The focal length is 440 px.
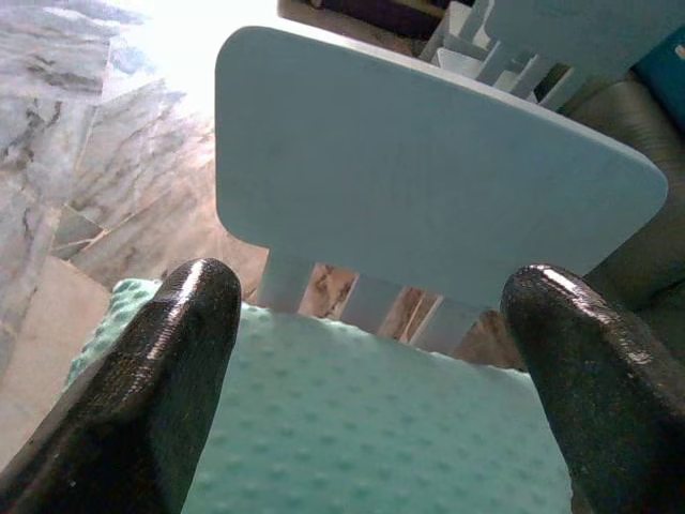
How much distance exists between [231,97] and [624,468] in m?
0.318

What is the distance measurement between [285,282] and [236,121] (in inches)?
6.57

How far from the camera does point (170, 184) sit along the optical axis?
39.71 inches

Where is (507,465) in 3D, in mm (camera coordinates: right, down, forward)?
(123, 163, 341)

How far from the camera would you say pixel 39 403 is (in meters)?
0.693

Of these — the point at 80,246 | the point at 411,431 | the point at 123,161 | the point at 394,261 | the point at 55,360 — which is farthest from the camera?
the point at 123,161

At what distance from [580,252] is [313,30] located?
29.5 cm

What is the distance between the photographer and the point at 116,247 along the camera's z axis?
0.879 meters

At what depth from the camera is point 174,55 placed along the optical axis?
1.294m

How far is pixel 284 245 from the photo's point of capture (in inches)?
15.89

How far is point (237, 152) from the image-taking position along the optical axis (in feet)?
1.133

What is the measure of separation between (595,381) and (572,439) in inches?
0.59

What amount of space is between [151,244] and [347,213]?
66.6cm

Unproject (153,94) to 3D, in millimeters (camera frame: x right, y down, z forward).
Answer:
(-524, -430, 1166)

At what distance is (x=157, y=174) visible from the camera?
101.4 cm

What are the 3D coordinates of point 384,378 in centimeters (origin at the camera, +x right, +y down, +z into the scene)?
(2.9, 10.1, 36.2)

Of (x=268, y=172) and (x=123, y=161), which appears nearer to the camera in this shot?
(x=268, y=172)

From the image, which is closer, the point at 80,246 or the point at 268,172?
the point at 268,172

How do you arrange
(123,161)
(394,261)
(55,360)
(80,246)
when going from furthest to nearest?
(123,161), (80,246), (55,360), (394,261)

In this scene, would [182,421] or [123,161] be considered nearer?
[182,421]

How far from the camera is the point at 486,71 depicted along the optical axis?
966 mm

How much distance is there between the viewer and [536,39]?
2.977 ft

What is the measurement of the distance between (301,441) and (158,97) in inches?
44.38
